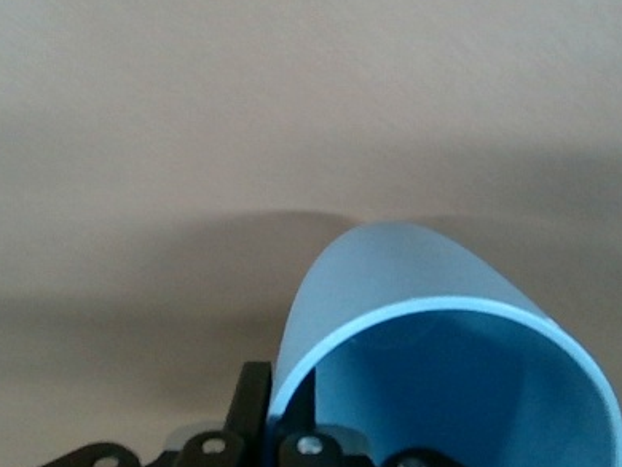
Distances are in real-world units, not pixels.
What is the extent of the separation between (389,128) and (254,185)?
0.190 ft

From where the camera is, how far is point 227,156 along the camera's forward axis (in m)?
0.238

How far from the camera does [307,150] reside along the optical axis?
0.791ft

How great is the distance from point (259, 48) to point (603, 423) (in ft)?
0.549

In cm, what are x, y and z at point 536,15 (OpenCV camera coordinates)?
(8.9, -8.7, 23.8)

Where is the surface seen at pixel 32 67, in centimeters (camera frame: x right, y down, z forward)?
(-10.2, -6.1, 22.2)

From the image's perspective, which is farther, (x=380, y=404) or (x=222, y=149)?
(x=222, y=149)

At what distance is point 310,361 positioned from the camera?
0.128 meters

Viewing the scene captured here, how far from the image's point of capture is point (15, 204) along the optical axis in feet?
0.767

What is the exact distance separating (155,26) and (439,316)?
153 mm

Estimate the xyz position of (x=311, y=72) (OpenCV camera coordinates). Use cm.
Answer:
(0.0, -6.2, 23.4)

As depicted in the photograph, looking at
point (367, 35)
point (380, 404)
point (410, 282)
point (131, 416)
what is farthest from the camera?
point (131, 416)

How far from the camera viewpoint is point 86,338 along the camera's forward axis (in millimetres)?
250

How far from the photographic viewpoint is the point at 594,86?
247 mm

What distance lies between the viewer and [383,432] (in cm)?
19.7

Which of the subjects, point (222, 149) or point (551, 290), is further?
point (551, 290)

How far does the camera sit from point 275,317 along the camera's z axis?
0.256 m

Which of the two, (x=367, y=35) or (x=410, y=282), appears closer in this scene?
(x=410, y=282)

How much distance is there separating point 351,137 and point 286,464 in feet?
0.488

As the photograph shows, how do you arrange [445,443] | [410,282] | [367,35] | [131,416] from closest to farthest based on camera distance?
[410,282] < [445,443] < [367,35] < [131,416]

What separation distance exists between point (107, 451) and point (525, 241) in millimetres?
195

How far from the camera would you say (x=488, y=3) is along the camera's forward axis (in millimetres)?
235

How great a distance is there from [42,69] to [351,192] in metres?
0.125
